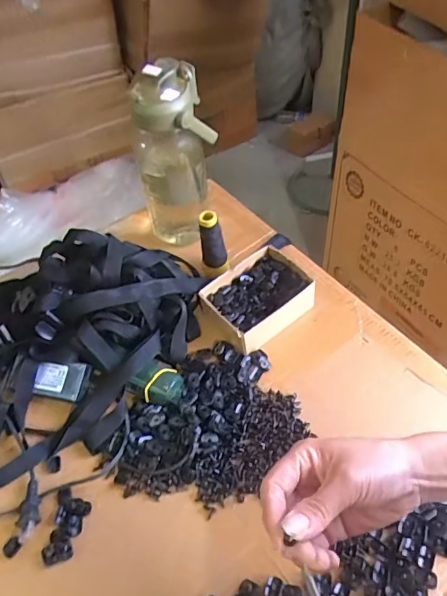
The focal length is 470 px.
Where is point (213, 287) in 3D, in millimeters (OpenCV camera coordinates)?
(-14, -15, 633)

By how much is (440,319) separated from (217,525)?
1.013 m

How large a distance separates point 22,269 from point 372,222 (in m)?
0.979

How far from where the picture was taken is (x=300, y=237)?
210.6 cm

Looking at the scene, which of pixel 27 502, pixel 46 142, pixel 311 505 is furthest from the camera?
pixel 46 142

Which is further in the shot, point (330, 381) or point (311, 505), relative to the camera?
point (330, 381)

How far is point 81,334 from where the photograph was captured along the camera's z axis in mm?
551

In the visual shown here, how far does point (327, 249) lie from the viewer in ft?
5.224

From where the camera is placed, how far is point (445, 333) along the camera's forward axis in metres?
1.282

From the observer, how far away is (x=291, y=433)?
53.5cm

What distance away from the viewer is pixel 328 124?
207.7 cm

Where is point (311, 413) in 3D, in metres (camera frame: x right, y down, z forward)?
(0.103, 0.136, 0.552)

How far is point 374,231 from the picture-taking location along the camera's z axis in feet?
4.448

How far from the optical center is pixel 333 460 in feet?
1.074

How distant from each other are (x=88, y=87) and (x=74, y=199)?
415 mm

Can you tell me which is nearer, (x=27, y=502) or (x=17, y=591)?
(x=17, y=591)

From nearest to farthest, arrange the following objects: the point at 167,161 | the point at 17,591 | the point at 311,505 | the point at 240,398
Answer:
1. the point at 311,505
2. the point at 17,591
3. the point at 240,398
4. the point at 167,161

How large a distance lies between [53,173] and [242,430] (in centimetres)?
169.8

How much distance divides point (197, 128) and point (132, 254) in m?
0.178

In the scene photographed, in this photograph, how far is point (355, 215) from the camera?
1389 millimetres

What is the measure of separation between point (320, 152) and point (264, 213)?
1.349 feet

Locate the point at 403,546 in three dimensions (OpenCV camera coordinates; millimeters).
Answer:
(171, 235, 444)

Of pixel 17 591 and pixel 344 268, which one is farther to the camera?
pixel 344 268
